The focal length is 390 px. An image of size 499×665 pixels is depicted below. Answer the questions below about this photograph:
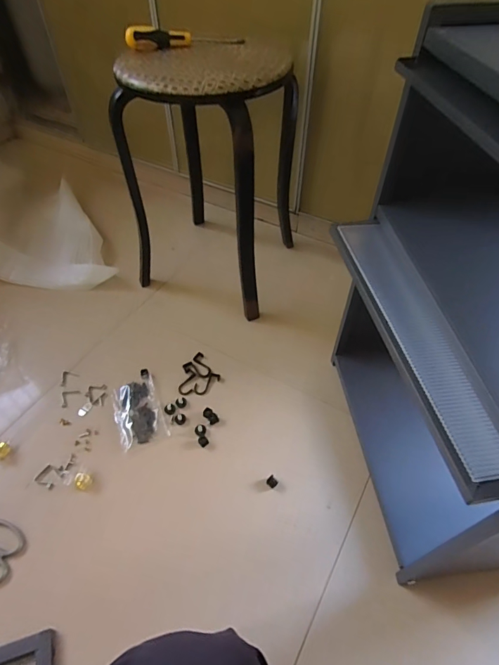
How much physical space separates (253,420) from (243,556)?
0.214 meters

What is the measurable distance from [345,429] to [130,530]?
387 millimetres

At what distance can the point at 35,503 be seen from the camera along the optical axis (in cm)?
63.1

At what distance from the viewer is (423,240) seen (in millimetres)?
529

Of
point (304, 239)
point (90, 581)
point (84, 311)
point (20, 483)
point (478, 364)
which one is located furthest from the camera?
point (304, 239)

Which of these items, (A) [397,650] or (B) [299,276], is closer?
(A) [397,650]

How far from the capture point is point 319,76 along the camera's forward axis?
2.957 ft

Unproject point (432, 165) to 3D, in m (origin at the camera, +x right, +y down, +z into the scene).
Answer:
(0.227, -0.207, 0.486)

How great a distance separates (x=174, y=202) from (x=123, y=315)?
18.32 inches

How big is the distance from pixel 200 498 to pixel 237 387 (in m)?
0.210

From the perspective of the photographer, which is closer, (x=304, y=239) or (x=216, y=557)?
(x=216, y=557)

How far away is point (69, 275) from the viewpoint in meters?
0.958

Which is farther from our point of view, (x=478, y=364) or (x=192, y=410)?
(x=192, y=410)

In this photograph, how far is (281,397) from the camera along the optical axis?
28.96 inches

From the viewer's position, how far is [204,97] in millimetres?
594

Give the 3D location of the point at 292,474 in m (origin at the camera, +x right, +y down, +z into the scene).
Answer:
(0.071, 0.237, 0.653)

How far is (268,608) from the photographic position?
0.551m

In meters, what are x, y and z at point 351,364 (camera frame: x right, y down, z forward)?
(0.193, 0.061, 0.747)

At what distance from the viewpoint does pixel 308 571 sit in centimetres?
57.1

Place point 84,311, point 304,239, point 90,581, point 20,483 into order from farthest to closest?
point 304,239
point 84,311
point 20,483
point 90,581

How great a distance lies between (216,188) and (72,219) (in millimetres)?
406

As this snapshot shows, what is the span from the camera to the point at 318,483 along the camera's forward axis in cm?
64.2

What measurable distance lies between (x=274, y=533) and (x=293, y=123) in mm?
777
